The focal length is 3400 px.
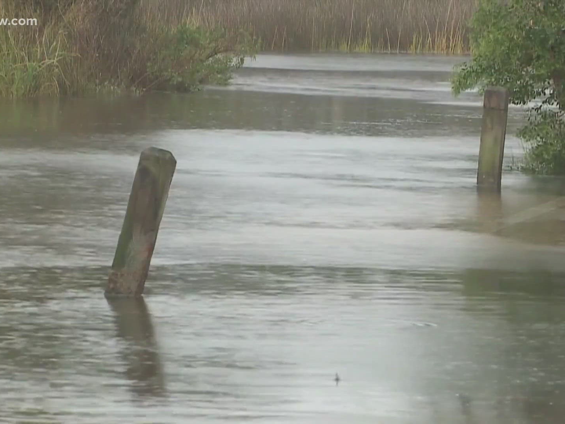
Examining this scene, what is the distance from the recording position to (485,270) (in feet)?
69.8

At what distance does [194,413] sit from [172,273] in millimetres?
7247

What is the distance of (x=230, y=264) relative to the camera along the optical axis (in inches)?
844

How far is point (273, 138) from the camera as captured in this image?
41563mm

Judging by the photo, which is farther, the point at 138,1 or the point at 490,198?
the point at 138,1

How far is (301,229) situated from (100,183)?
6.32m

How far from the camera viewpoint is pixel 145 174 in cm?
1846

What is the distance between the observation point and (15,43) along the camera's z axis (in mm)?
52111

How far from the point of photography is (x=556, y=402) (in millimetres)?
14144

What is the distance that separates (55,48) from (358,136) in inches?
463

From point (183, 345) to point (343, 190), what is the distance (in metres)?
14.4

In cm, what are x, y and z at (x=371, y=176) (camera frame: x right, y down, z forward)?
(86, -34, 3297)

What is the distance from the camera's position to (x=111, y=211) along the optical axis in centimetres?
2704

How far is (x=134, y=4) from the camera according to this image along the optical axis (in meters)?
57.6

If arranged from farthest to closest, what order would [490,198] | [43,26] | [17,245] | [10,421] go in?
[43,26]
[490,198]
[17,245]
[10,421]

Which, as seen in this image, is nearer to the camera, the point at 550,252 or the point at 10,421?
the point at 10,421

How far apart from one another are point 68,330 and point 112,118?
2921cm

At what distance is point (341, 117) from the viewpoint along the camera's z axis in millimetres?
48528

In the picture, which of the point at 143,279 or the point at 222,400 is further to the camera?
the point at 143,279

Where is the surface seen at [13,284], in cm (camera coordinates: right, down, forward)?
(-155, 42, 1955)

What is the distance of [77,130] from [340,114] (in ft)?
27.8

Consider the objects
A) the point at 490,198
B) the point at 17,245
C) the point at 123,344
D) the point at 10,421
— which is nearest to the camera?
the point at 10,421

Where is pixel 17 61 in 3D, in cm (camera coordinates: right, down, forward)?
(-406, -231, 5214)
